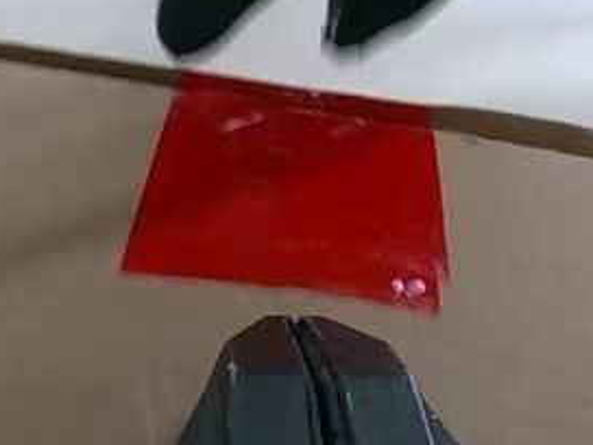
Do you think the spot at (175, 177) or the spot at (434, 430) is closer to the camera? Reply in plain English.

The spot at (434, 430) is closer.

Are the camera and the tape at (288, 190) separated by more than 70mm? Return a boolean.

true

What's the range from the camera to the spot at (430, 369)? Reply in plain English.

It's 109mm away.

how far is it the spot at (354, 153) to the tape at (288, 190)
Reply in plain English.

Roughly 15mm.

